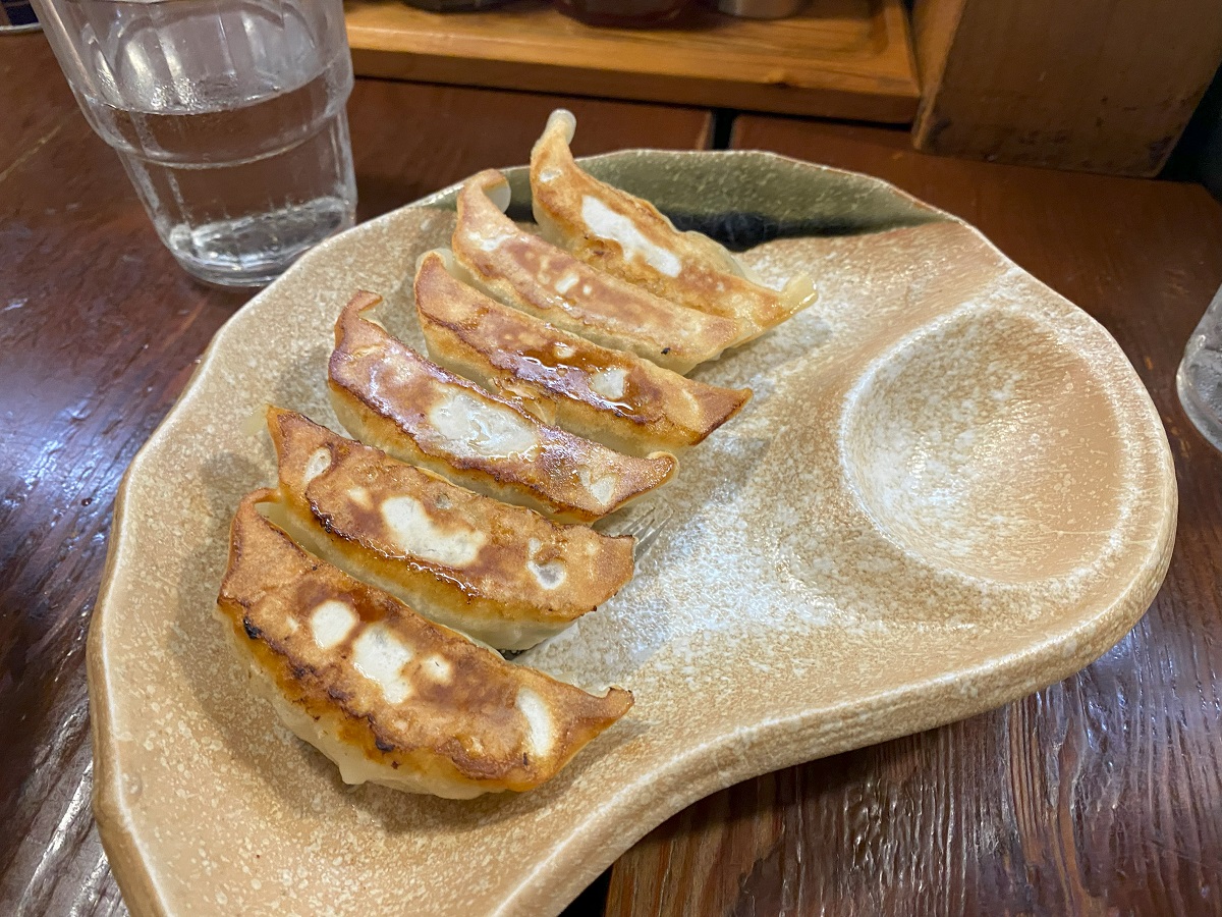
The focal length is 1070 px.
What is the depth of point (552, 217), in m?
0.29
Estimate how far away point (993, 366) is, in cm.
27.6
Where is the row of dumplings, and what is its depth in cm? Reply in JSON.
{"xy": [482, 483], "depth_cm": 23.8}
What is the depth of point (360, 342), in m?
0.25
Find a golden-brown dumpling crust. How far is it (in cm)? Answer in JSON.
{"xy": [393, 678], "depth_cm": 20.0}
